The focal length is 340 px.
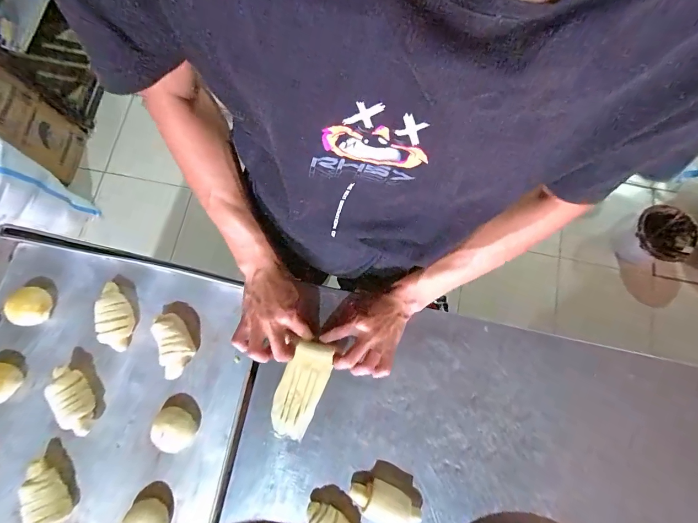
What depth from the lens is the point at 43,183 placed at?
48.32 inches

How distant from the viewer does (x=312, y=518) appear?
44.5 centimetres

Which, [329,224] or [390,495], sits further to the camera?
[390,495]

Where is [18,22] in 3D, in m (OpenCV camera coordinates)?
(-1.187, -0.860, 1.209)

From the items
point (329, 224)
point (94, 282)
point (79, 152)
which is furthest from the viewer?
point (79, 152)

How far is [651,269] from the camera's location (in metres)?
1.49

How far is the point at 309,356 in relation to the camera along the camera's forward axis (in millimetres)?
495

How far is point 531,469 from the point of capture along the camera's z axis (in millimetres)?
490

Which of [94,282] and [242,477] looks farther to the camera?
[94,282]

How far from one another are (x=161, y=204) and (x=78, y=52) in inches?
28.41

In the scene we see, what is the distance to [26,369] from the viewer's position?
498 mm

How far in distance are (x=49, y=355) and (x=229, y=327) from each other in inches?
10.82

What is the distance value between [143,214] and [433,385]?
160.0cm

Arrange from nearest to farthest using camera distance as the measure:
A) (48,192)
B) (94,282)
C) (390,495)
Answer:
(390,495), (94,282), (48,192)

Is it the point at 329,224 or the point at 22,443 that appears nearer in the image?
the point at 329,224

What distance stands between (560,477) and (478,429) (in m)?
0.13

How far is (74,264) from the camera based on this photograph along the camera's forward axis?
545 millimetres

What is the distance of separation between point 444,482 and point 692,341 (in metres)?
1.52

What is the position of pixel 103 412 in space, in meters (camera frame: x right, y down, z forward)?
(-0.357, 0.219, 0.490)

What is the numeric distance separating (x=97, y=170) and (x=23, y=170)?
0.34m

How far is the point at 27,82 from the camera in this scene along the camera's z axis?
49.21 inches

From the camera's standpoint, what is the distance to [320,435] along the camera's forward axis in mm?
489

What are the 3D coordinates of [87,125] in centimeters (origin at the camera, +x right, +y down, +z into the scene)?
(-119.6, -62.5, 154.2)
